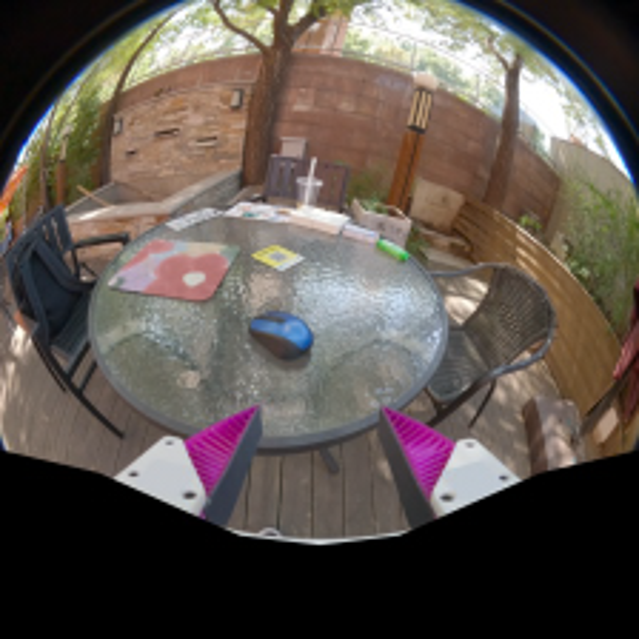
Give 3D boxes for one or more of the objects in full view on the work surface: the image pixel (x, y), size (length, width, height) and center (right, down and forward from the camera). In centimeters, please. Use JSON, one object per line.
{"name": "blue computer mouse", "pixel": [283, 335], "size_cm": [8.1, 4.9, 3.2], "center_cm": [-5.2, 2.3, 33.3]}

